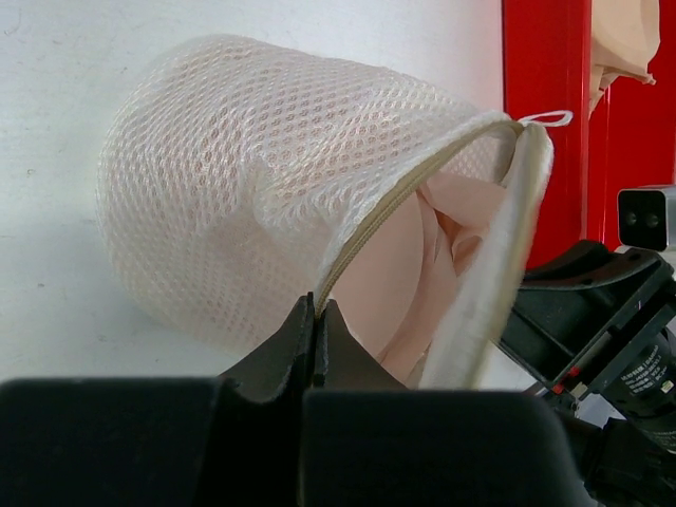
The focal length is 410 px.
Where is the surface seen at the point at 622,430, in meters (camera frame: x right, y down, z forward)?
(0.294, 0.179, 0.419)

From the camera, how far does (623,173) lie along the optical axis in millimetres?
540

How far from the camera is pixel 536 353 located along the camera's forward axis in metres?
0.24

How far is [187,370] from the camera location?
8.79 inches

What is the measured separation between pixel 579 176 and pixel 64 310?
364mm

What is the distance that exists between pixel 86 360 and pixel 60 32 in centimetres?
14.5

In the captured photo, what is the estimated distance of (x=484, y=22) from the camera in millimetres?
357

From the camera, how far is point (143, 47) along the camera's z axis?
19.3 cm

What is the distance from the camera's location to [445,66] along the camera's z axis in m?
0.33

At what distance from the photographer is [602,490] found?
0.41 m

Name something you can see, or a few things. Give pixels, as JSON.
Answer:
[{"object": "pale pink bra", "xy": [423, 264]}, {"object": "drum", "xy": [232, 180]}]

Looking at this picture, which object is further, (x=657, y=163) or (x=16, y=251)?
(x=657, y=163)

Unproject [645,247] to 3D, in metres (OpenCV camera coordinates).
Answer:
(0.215, -0.006, 0.283)

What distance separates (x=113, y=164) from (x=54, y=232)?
3.9cm

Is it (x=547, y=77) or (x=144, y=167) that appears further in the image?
(x=547, y=77)

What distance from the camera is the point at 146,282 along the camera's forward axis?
196 millimetres

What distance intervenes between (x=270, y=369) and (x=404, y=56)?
0.28m
